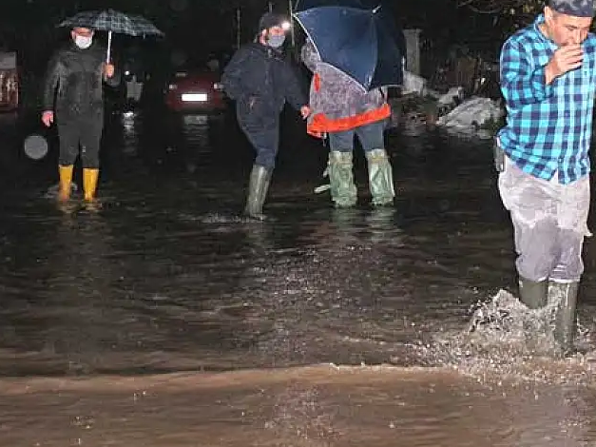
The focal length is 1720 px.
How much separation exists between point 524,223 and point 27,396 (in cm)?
244

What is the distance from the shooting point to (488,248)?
12389 mm

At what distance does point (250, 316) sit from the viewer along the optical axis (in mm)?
9746

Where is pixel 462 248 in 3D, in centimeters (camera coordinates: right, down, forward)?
(119, 18, 1241)

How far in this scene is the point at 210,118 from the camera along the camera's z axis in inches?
1272

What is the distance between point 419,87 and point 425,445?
25072mm

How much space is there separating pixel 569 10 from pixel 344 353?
6.84ft

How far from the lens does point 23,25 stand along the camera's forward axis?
49.5 m

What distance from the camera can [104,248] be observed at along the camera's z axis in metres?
12.8

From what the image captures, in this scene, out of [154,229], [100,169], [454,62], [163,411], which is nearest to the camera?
[163,411]

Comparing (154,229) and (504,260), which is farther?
(154,229)

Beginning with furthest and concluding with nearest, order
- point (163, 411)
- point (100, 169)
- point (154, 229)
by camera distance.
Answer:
point (100, 169) → point (154, 229) → point (163, 411)

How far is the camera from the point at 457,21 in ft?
118

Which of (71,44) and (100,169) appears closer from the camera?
(71,44)

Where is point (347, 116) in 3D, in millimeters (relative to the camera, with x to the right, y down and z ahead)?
(423, -915, 14700)

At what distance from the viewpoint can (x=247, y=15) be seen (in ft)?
168

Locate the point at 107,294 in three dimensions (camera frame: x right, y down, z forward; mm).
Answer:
(-1170, 436, 10626)

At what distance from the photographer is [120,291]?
10.7m

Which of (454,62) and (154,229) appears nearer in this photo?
(154,229)

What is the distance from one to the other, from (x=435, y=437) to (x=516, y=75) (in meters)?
1.85

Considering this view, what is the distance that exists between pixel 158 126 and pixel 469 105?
18.6 ft

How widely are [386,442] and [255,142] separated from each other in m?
7.76

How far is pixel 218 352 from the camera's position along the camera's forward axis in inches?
343
